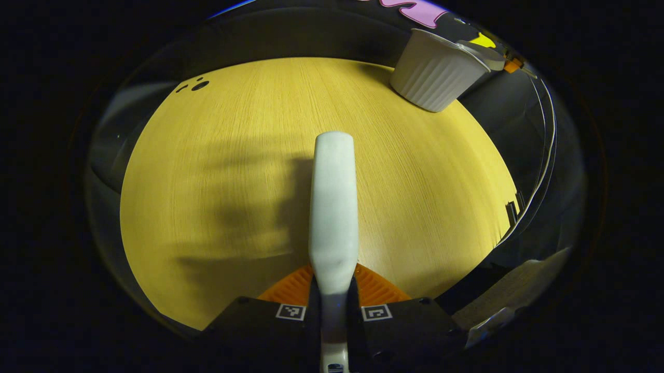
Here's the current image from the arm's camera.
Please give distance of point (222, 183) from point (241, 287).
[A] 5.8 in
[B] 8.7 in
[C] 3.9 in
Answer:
[A]
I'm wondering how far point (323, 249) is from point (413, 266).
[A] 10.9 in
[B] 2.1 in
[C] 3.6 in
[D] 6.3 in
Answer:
[D]
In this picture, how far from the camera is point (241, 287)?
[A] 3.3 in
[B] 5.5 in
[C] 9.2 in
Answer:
[B]
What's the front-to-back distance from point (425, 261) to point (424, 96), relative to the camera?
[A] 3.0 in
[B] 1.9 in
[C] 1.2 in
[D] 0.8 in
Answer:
[A]
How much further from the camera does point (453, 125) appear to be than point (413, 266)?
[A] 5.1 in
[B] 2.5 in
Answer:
[A]
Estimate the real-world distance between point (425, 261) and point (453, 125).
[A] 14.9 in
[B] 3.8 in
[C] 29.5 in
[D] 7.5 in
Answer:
[A]
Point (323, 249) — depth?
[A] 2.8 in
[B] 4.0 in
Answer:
[B]
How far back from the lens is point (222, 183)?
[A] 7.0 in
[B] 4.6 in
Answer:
[A]
